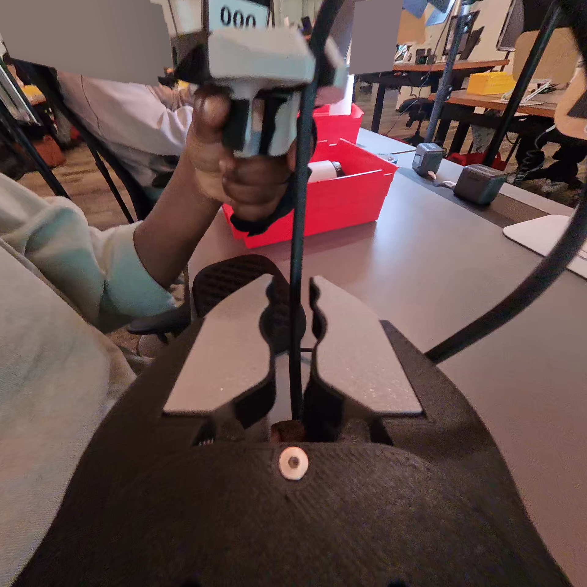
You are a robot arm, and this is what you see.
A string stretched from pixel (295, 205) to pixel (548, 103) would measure 208 cm.
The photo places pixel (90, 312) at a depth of 30 cm.
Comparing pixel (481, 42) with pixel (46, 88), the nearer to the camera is pixel (46, 88).
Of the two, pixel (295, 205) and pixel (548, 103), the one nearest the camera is pixel (295, 205).
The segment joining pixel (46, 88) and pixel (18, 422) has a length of 102 cm.
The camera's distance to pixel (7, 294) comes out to 19 cm.
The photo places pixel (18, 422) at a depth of 17 cm.
